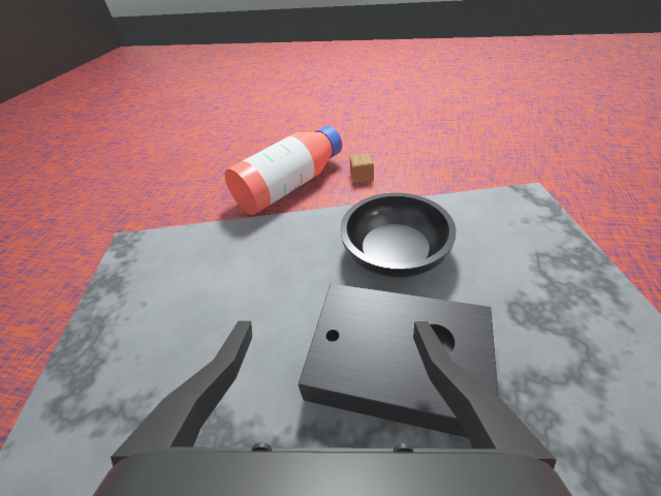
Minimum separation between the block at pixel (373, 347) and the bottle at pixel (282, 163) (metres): 0.108
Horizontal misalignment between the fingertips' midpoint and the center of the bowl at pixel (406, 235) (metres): 0.109
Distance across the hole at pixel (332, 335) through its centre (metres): 0.008
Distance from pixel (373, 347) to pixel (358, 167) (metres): 0.186
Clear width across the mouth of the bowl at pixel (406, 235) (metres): 0.072
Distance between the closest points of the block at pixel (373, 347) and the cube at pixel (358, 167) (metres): 0.140
